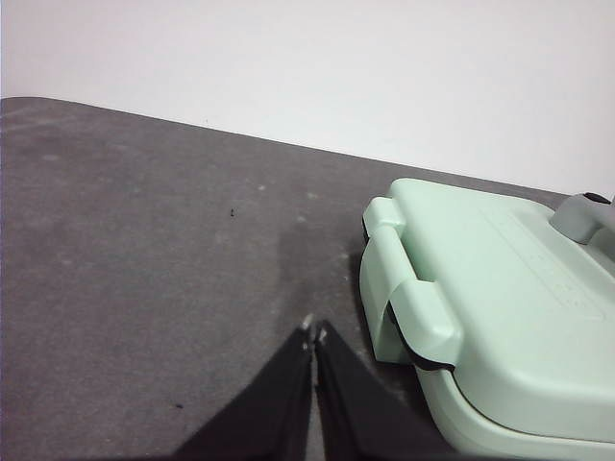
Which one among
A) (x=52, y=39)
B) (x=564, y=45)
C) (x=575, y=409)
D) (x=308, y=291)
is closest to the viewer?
(x=575, y=409)

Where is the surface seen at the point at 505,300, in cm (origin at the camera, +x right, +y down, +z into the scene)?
(11.1, 4.0, 25.6)

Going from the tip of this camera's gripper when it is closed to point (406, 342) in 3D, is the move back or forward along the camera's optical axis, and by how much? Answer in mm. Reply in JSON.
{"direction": "forward", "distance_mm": 123}

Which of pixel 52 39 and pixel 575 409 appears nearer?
pixel 575 409

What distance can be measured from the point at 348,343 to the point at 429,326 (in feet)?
0.334

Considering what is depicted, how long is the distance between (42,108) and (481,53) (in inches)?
25.46

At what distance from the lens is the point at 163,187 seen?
1.579 ft

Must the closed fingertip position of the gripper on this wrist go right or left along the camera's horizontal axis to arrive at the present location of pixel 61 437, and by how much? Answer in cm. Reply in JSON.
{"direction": "left", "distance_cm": 12.9}

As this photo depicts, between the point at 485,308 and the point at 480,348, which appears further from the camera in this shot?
the point at 485,308

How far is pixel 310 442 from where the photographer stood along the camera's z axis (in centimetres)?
24.9

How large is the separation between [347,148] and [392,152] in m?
0.078

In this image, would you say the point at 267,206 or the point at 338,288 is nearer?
the point at 338,288

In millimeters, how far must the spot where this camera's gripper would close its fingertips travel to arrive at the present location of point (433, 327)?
131

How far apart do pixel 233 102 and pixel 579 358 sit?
589 millimetres

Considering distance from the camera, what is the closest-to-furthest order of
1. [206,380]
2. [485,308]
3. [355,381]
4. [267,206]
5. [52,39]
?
[355,381], [485,308], [206,380], [267,206], [52,39]

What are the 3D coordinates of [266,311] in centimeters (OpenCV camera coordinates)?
(-3.7, 6.3, 33.8)

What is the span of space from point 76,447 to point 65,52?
59.6 cm

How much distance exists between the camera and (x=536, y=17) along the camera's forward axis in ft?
2.130

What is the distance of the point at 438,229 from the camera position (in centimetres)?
32.5

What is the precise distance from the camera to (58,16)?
1.981 ft

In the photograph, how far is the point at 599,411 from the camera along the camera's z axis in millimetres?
208

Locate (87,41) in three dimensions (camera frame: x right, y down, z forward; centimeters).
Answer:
(-32.2, -26.9, 62.2)

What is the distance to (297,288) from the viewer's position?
373mm

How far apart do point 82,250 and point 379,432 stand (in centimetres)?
34.8

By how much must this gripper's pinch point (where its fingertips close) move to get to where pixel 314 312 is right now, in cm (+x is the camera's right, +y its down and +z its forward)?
(-0.1, 3.6, 22.6)

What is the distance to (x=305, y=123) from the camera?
2.310 ft

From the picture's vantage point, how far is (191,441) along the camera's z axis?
0.229ft
